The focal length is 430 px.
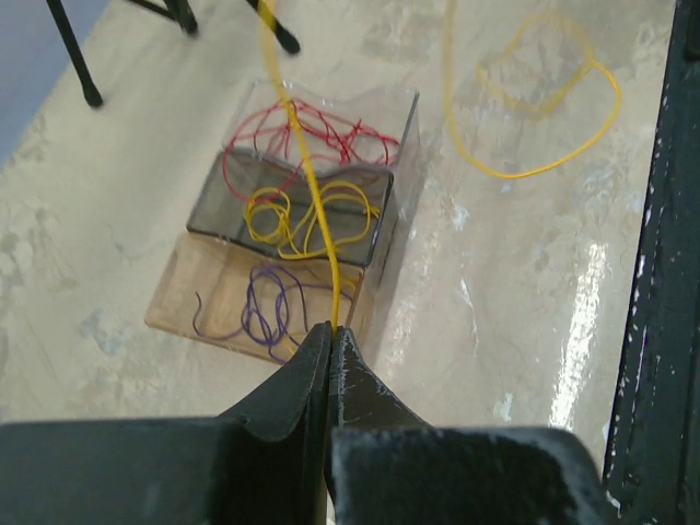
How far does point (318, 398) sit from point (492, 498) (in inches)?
2.34

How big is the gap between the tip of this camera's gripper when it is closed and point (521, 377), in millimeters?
221

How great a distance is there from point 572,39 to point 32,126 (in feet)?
2.114

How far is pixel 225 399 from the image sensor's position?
1.180 ft

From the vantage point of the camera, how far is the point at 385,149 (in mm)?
411

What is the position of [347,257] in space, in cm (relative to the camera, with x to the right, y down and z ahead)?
(-0.9, -0.7, 37.9)

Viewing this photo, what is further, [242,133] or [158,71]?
[158,71]

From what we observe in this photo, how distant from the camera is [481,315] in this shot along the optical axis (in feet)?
1.113

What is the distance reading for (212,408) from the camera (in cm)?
36.0

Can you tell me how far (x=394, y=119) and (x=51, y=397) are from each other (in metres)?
0.422

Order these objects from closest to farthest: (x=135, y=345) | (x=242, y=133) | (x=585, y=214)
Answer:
(x=585, y=214) → (x=135, y=345) → (x=242, y=133)

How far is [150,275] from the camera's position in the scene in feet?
1.382

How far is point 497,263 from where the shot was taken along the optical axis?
35.2 cm

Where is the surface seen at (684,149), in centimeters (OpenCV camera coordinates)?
(27.0, -9.6, 34.7)

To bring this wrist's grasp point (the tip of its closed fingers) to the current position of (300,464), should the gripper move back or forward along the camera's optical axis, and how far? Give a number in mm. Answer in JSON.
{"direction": "back", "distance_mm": 94}

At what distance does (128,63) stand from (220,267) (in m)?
0.341

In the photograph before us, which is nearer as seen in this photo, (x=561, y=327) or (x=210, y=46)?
(x=561, y=327)

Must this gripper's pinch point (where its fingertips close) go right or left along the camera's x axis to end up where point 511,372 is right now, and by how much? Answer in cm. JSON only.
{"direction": "right", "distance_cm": 12.4}

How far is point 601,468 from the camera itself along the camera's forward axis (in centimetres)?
28.5

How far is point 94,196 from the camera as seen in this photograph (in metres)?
0.476

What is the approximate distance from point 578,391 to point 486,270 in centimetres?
11.1

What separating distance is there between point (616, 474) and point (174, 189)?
0.462 m

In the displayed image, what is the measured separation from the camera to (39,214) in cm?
48.4

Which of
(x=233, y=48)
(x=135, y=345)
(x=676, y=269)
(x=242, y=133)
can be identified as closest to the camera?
(x=676, y=269)

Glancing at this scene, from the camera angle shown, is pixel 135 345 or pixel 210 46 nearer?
pixel 135 345

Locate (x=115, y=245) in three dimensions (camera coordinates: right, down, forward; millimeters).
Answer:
(-254, -22, 444)

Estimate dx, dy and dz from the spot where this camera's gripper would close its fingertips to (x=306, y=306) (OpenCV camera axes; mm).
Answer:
(-35, 11, 222)
